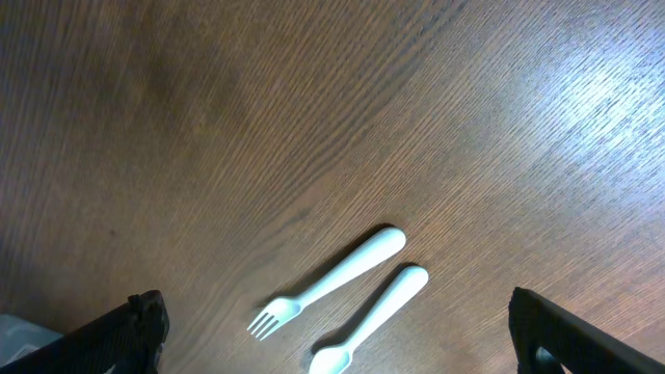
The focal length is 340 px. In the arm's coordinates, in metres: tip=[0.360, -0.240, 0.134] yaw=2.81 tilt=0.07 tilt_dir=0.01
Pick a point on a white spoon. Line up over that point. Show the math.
White spoon: pixel (326, 358)
Going straight down, the gripper lands at: (344, 145)
Error right in the image ≈ -0.011 m
Error up in the image ≈ -0.205 m
Image right, in the arm's axes = (cos(yaw), sin(yaw)) = (cos(2.81), sin(2.81)) = (-0.946, 0.326)
Image up, in the arm's axes = (-sin(yaw), cos(yaw)) = (-0.326, -0.946)
Move = error right · image right + error up · image up = -0.011 · (-0.946, 0.326) + (-0.205) · (-0.326, -0.946) = (0.077, 0.190) m
Target = tip + move = (0.360, -0.240) + (0.077, 0.190) = (0.437, -0.050) m
Distance to move = √(0.077² + 0.190²) = 0.205 m
Already lined up (within 0.02 m)? 0.205 ≥ 0.02, so no
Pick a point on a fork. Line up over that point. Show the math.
Fork: pixel (384, 244)
Going straight down, the gripper lands at: (344, 145)
Error right in the image ≈ 0.032 m
Error up in the image ≈ -0.074 m
Image right, in the arm's axes = (cos(yaw), sin(yaw)) = (cos(2.81), sin(2.81)) = (-0.946, 0.326)
Image up, in the arm's axes = (-sin(yaw), cos(yaw)) = (-0.326, -0.946)
Move = error right · image right + error up · image up = 0.032 · (-0.946, 0.326) + (-0.074) · (-0.326, -0.946) = (-0.006, 0.080) m
Target = tip + move = (0.360, -0.240) + (-0.006, 0.080) = (0.354, -0.160) m
Distance to move = √((-0.006)² + 0.080²) = 0.080 m
Already lined up (within 0.02 m)? 0.080 ≥ 0.02, so no
